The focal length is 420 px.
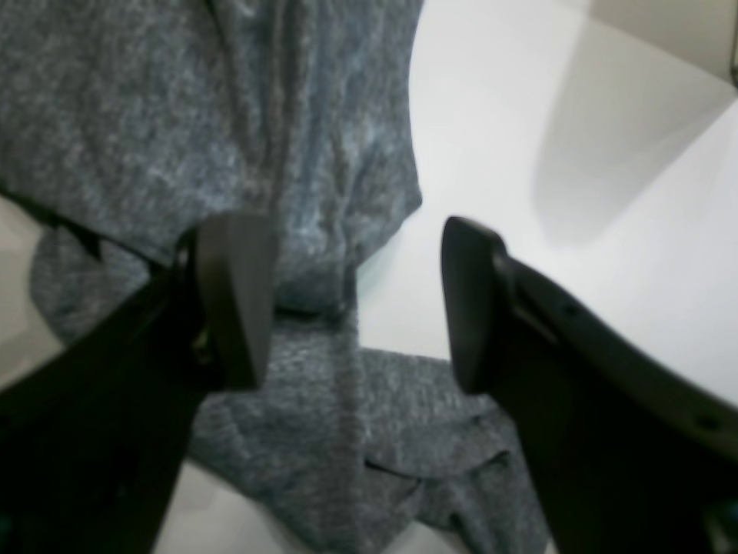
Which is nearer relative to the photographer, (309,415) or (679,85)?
(309,415)

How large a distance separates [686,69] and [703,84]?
2.2 cm

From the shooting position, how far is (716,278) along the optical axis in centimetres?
32.1

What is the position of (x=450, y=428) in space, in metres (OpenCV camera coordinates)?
(0.038, 0.071, 0.198)

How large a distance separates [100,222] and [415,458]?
0.157 m

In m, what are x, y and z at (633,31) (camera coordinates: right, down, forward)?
(0.178, -0.166, 0.288)

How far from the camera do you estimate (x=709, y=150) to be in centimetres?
32.4

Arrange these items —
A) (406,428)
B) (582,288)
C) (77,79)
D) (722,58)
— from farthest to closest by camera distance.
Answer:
1. (722,58)
2. (582,288)
3. (406,428)
4. (77,79)

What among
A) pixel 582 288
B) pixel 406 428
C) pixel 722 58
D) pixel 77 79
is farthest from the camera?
pixel 722 58

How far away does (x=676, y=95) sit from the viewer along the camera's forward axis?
30.7 cm

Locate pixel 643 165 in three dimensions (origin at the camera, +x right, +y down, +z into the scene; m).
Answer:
(0.183, -0.074, 0.285)

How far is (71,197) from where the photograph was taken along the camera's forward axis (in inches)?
5.46

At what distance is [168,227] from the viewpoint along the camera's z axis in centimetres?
14.8

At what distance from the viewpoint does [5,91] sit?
0.444ft

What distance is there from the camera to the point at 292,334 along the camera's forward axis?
0.564 feet

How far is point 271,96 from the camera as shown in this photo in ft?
0.557

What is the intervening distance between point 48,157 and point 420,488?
0.196 m

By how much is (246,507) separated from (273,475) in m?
0.017

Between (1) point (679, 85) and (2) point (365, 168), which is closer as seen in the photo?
(2) point (365, 168)

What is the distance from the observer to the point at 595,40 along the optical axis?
0.269 metres

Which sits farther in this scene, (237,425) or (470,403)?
(470,403)

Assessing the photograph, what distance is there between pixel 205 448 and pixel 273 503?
37 mm

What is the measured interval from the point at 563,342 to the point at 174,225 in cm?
13.2
